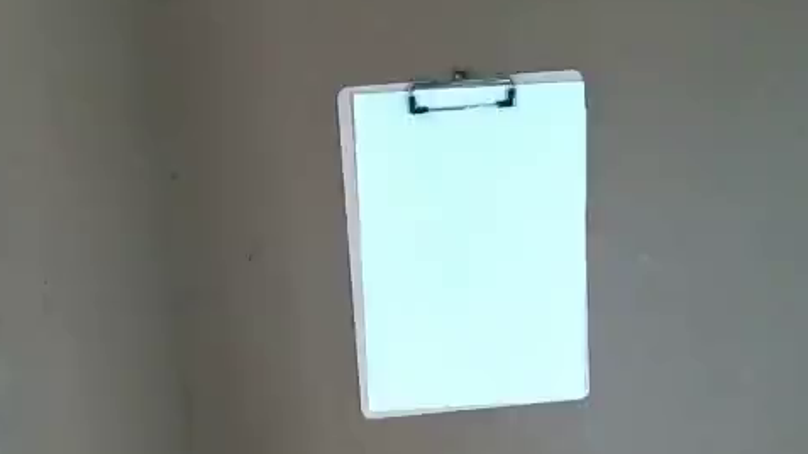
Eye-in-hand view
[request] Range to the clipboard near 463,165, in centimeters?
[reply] 59.8 centimeters
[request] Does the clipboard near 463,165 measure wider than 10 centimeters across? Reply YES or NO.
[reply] YES
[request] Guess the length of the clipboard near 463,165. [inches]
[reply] 12.4 inches
